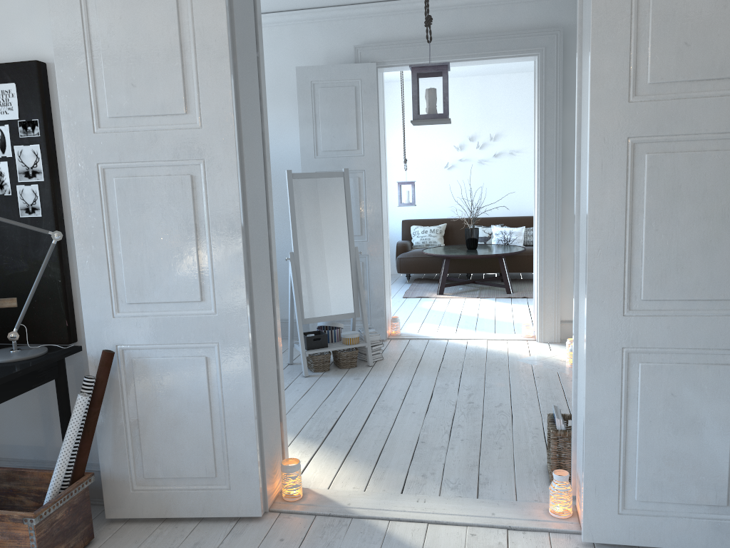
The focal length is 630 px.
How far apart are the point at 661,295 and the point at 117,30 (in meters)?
2.17

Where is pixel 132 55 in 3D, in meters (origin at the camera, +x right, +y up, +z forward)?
(-0.86, 0.86, 2.35)

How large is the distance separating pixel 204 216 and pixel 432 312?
448 centimetres

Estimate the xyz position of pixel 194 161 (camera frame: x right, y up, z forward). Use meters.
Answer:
(-0.65, 0.47, 2.41)

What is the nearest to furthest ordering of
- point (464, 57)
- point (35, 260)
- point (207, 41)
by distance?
point (207, 41), point (35, 260), point (464, 57)

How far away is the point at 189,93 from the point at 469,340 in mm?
3673

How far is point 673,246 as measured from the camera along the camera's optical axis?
83.6 inches

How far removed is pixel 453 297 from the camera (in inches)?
294

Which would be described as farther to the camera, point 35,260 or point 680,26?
point 35,260

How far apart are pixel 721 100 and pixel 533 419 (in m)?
2.10

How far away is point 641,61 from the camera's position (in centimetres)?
206

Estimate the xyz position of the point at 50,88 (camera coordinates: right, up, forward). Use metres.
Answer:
(-1.29, 0.81, 2.59)

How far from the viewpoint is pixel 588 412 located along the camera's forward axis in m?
2.27

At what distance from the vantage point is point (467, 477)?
2.95 m

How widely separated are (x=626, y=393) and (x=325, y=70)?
152 inches

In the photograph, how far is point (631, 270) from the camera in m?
2.17

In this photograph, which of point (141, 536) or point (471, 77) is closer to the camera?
point (141, 536)

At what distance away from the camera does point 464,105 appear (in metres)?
8.98

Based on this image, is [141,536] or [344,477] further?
[344,477]

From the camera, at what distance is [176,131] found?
94.1 inches

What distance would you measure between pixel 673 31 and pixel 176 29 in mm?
1716

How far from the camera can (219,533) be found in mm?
2557

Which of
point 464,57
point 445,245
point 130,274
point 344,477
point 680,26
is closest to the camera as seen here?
point 680,26
